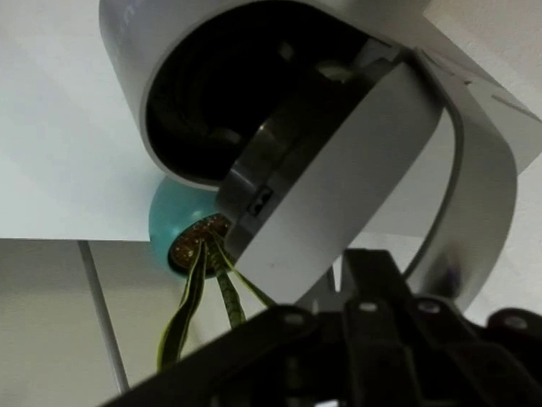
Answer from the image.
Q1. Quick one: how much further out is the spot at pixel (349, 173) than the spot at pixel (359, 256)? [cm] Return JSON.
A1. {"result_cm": 3.1}

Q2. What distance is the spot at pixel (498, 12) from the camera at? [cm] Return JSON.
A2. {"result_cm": 68.9}

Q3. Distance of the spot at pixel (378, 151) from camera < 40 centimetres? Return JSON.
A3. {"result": true}

